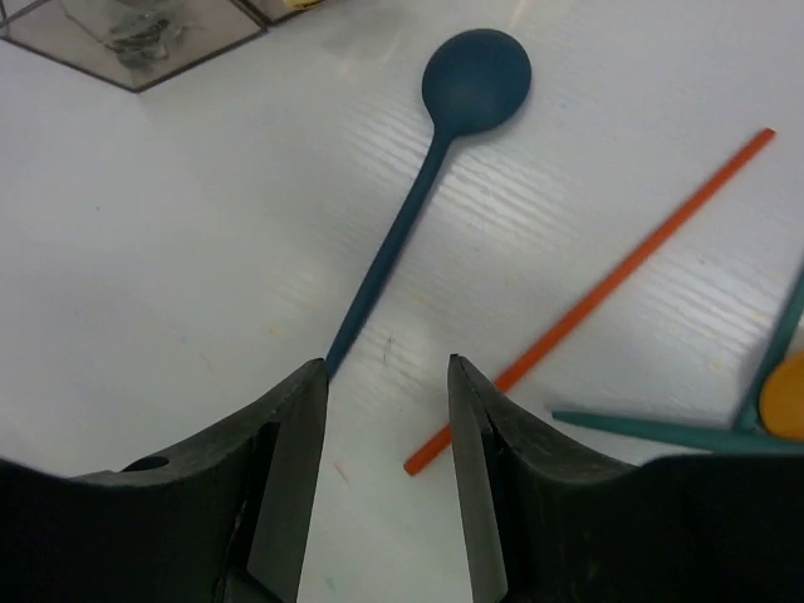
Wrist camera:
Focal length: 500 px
Rotate the picture 90 degrees anticlockwise: which edge, bottom or top, is the teal utensil @ 653,431 now closer to? Return JSON. -> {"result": "top"}
If paint floods the photo upward from the bottom, does the orange stick @ 603,292 stay clear of it longer than the teal utensil @ 653,431? Return JSON. -> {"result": "yes"}
Which is nearer to bumping into the top border of the picture: the teal utensil @ 653,431 or the orange stick @ 603,292? Return JSON. -> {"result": "the orange stick"}
